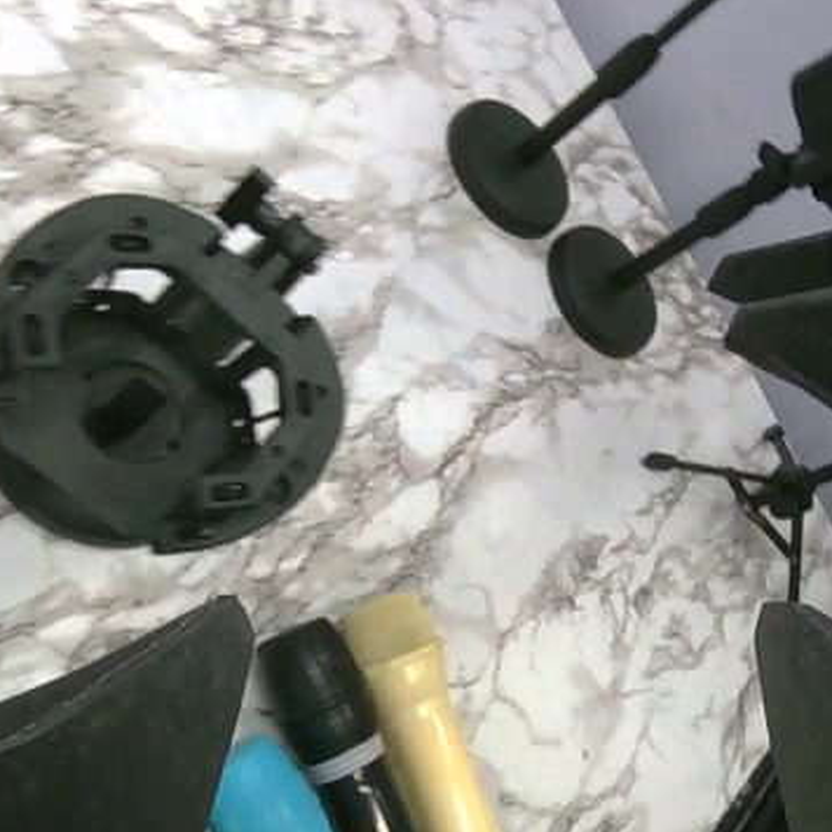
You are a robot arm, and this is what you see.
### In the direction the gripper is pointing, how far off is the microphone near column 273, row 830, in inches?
around 2.4 in

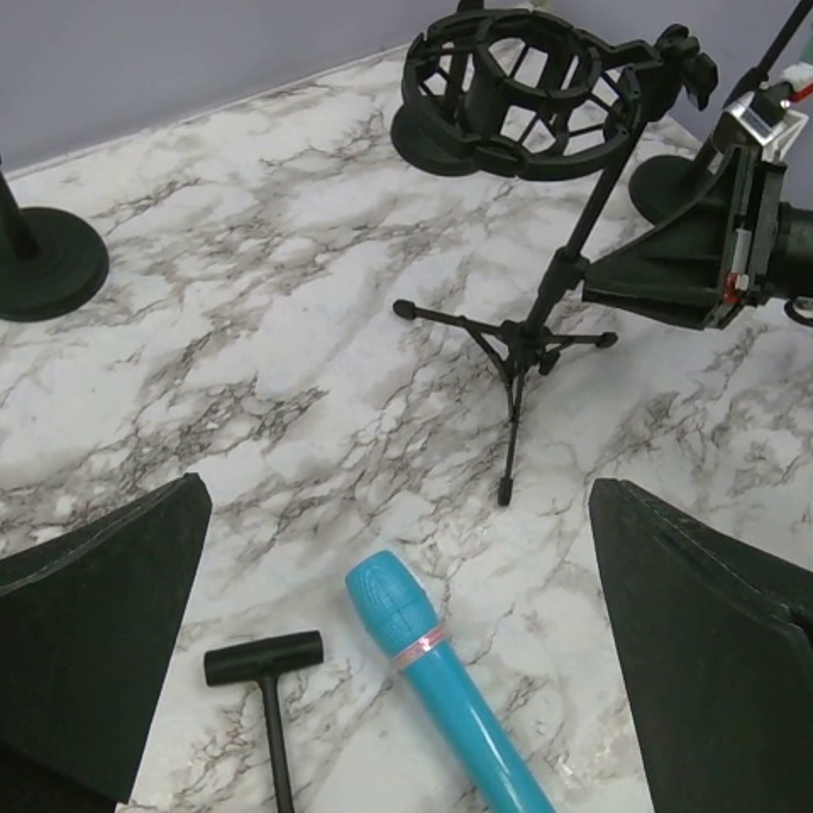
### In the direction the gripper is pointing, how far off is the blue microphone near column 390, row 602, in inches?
around 3.8 in

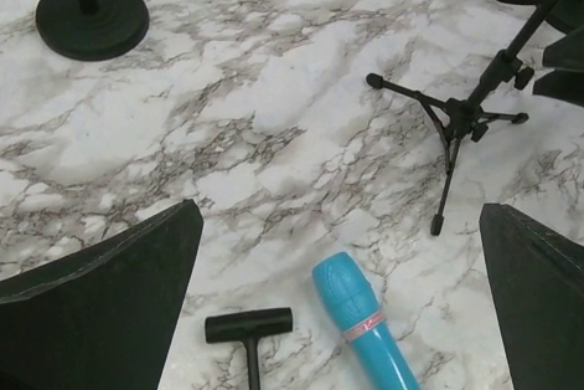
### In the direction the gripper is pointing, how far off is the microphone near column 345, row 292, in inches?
around 3.7 in

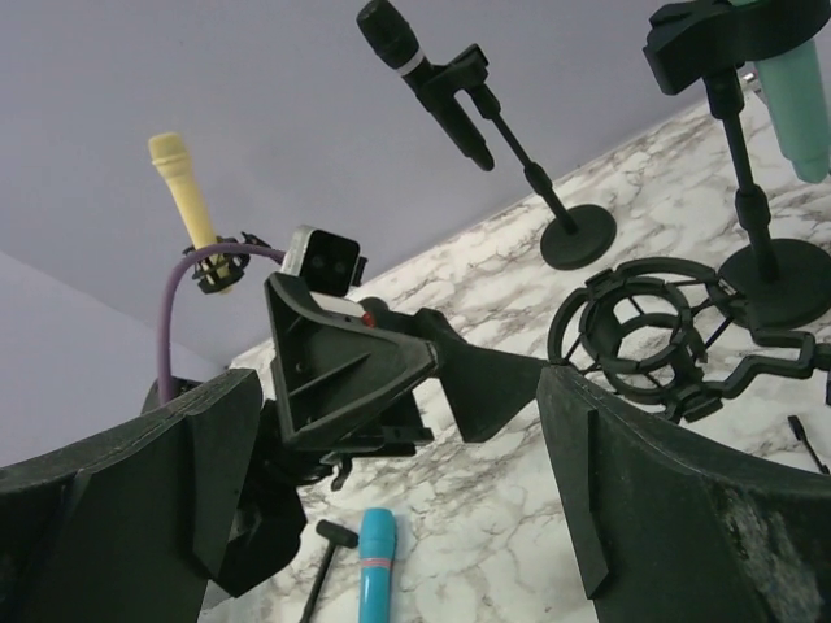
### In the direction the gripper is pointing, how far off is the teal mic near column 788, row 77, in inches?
around 9.8 in

